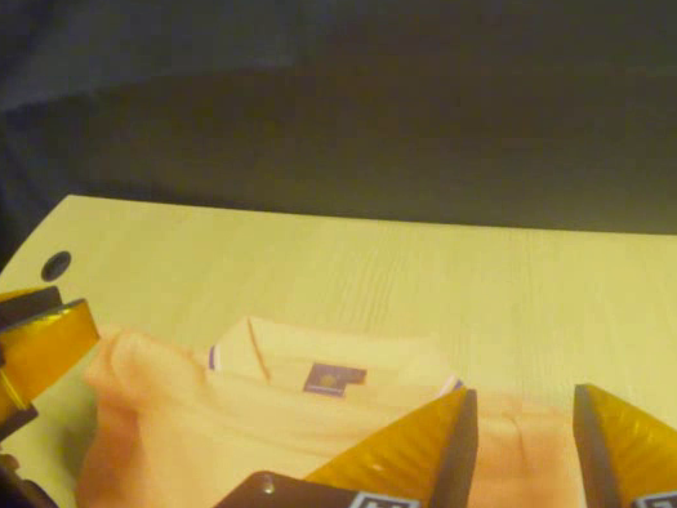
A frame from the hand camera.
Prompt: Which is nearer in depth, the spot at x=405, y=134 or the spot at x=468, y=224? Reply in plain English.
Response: Comparing the spot at x=405, y=134 with the spot at x=468, y=224, the nearer to the camera is the spot at x=405, y=134.

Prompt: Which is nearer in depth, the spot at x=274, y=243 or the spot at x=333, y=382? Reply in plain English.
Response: Comparing the spot at x=274, y=243 with the spot at x=333, y=382, the nearer to the camera is the spot at x=333, y=382.

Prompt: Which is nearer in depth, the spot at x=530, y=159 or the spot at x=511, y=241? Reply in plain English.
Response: Comparing the spot at x=530, y=159 with the spot at x=511, y=241, the nearer to the camera is the spot at x=530, y=159.

